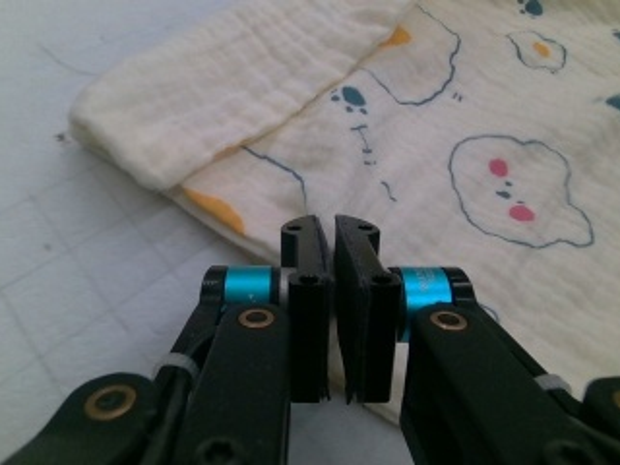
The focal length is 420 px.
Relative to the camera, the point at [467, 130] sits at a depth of 17.8 cm.
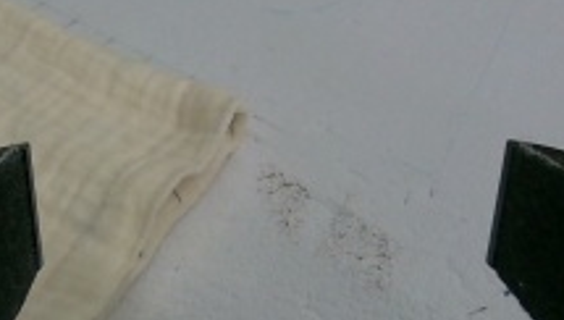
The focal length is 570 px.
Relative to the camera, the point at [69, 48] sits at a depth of 21.3 cm.
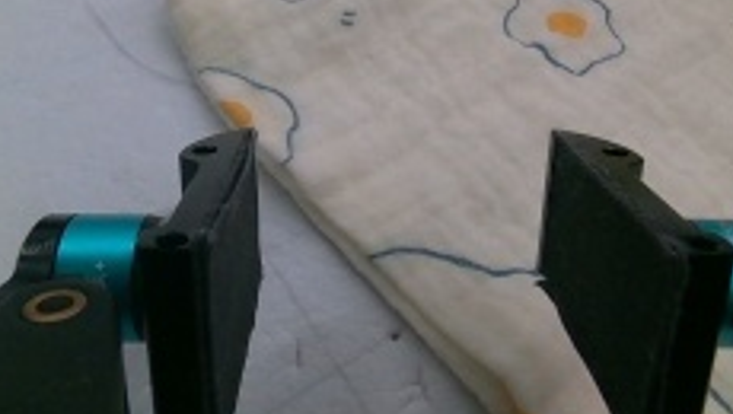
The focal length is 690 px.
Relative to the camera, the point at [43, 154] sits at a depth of 12.8 cm.
